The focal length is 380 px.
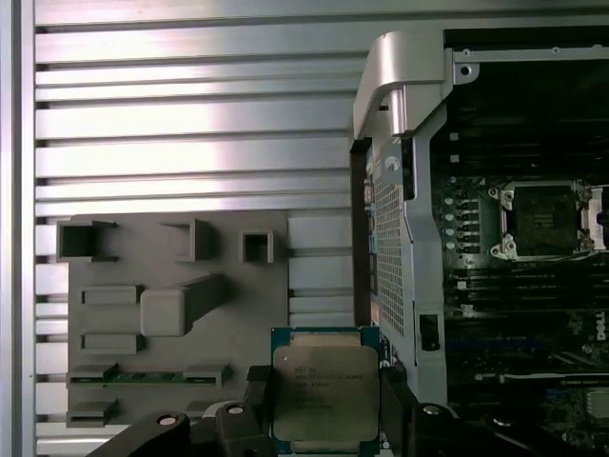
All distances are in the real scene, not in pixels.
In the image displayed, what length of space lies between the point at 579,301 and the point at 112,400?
0.455m

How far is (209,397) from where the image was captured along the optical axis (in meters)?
0.366

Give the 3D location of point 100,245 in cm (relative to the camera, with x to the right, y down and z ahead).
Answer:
(-20.2, 1.3, 37.5)

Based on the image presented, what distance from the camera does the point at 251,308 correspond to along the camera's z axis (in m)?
0.370

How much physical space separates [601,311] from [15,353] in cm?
57.4

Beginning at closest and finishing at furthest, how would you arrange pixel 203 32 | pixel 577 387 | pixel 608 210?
pixel 577 387
pixel 608 210
pixel 203 32

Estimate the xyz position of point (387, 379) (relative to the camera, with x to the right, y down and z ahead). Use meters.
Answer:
(0.032, 0.055, 0.140)

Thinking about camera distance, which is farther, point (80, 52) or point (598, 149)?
point (80, 52)

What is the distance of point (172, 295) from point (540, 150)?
0.348 m

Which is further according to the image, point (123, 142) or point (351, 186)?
point (123, 142)

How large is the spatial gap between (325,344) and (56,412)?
0.366 meters

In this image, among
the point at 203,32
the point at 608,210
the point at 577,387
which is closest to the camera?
the point at 577,387

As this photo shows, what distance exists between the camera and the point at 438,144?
351 millimetres

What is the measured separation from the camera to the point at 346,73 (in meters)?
0.382

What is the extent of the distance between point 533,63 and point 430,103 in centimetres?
6.4

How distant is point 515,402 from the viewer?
1.142ft

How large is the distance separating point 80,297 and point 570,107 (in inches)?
18.45

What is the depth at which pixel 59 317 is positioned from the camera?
14.96 inches

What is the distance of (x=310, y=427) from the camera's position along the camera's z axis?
0.150 meters

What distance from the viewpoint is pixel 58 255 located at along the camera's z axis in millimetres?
335

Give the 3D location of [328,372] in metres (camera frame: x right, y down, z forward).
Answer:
(0.010, 0.056, 0.151)

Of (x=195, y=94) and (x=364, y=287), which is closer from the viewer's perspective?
(x=364, y=287)

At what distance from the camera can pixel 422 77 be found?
0.684 feet
